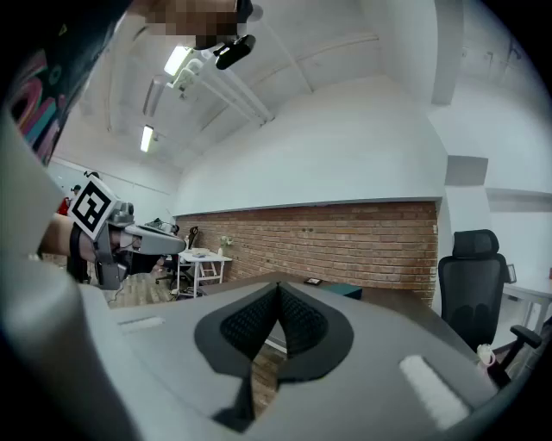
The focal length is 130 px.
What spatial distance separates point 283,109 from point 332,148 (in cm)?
117.0

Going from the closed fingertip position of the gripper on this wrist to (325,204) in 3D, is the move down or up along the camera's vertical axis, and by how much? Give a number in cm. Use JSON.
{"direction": "up", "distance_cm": 17.7}

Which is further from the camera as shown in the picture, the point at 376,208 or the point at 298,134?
the point at 298,134

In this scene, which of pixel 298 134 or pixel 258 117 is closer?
pixel 298 134

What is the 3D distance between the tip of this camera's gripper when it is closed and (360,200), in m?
1.00

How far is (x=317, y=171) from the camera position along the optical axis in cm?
109.3

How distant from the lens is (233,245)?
172.2 centimetres

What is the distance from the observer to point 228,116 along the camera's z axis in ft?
6.58

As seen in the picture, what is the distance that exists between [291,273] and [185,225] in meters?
3.18

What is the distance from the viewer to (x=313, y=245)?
112.3cm

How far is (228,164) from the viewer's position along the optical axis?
2034 millimetres

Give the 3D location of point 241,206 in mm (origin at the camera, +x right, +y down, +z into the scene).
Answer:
(-454, -156, 1583)

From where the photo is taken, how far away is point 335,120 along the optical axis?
42.69 inches

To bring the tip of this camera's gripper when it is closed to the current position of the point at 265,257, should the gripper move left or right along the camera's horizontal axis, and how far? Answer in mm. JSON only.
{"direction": "left", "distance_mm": 137}

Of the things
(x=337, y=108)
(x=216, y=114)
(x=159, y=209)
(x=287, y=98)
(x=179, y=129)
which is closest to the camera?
(x=337, y=108)

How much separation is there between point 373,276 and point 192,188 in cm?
374.7

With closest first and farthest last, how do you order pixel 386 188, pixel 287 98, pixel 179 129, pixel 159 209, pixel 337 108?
pixel 386 188 → pixel 337 108 → pixel 287 98 → pixel 179 129 → pixel 159 209

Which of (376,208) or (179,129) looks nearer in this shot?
(376,208)

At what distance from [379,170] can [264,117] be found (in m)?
1.76

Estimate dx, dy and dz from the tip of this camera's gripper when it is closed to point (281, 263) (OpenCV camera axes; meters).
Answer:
(0.039, 0.401, 1.155)

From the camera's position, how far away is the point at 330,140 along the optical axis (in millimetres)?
1076

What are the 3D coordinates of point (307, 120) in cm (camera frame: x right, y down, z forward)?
(33.8, -115.0, 128.6)

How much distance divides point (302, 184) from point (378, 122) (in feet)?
3.04

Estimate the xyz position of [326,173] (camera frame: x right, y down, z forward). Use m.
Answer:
(0.411, -0.388, 1.045)

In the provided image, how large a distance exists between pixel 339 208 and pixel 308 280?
26.10 inches

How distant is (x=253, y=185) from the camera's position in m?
1.54

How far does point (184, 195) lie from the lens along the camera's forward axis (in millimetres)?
3275
